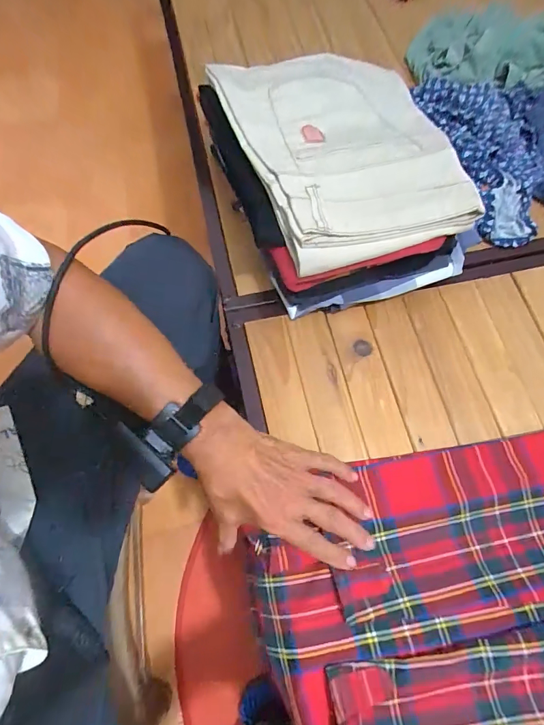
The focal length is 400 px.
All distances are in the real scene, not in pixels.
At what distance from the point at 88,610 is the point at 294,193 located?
1.415 feet

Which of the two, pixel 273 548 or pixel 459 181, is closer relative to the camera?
pixel 273 548

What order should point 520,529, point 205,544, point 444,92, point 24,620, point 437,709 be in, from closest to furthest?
point 24,620 → point 437,709 → point 520,529 → point 444,92 → point 205,544

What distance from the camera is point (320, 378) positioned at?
1.547 ft

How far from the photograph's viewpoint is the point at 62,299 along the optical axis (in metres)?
0.321

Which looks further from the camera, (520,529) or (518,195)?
(518,195)

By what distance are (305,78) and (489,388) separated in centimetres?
45.2

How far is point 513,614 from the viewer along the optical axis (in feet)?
1.222

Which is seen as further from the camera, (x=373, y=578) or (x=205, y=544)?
(x=205, y=544)

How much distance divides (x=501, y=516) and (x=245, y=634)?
468 mm

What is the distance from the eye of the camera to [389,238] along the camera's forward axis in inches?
16.83

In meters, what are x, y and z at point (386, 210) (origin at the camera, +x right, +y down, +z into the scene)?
(0.124, -0.164, 0.435)

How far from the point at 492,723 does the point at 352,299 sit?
0.415m

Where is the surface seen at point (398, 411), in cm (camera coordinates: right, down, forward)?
(14.3, 5.5, 45.5)

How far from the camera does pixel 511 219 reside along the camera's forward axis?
1.790ft

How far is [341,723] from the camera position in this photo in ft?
1.084

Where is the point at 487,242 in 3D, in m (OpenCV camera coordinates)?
(0.288, -0.160, 0.538)

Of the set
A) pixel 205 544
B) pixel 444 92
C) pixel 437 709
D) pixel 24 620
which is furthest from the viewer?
pixel 205 544

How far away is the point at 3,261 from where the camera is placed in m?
0.275

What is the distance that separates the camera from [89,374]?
34.2 cm

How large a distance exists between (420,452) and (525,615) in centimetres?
16.8

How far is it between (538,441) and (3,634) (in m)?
0.488

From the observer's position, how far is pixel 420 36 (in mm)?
705
